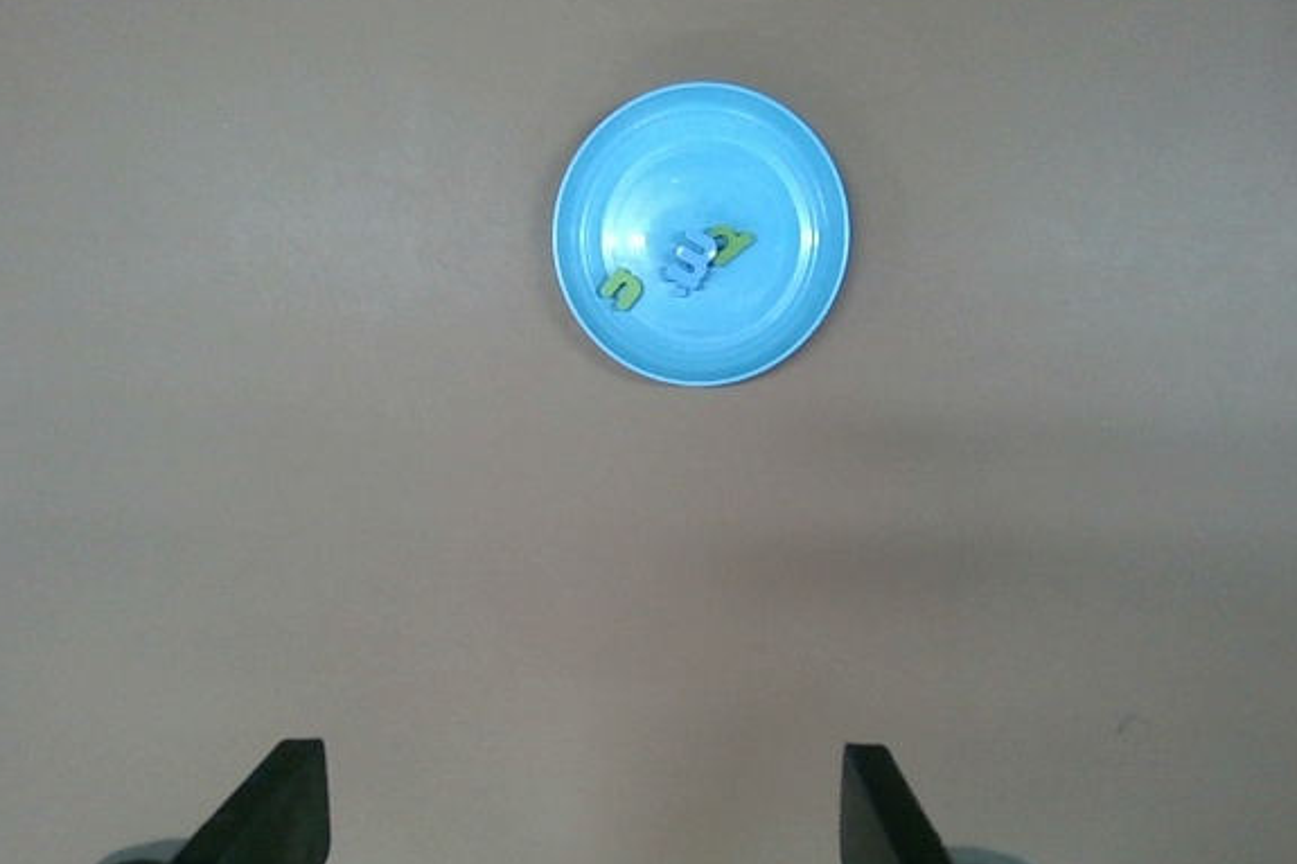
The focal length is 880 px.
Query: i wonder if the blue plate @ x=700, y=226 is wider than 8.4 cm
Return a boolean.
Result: true
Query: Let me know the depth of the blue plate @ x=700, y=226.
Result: The blue plate @ x=700, y=226 lies at roughly 60.6 cm from the camera.
